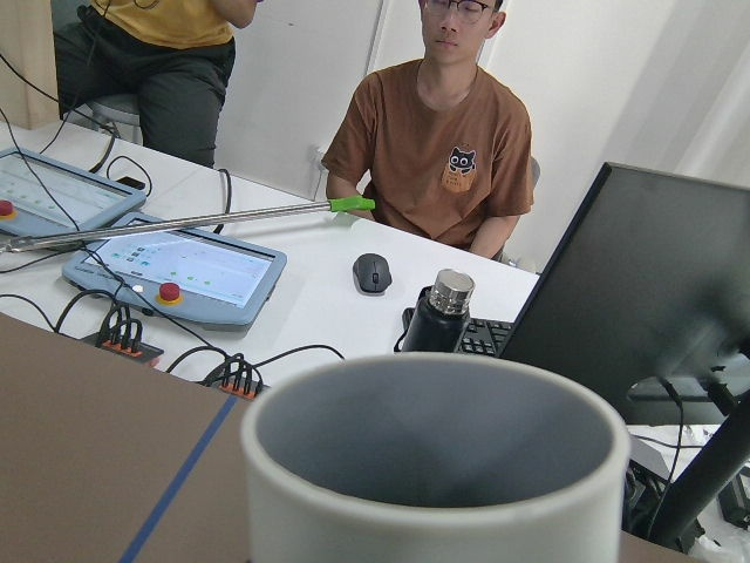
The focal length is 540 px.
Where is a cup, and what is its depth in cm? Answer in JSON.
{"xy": [415, 456], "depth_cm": 15.8}
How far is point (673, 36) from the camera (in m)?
1.988
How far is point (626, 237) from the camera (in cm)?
47.3
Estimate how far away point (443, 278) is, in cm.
66.8
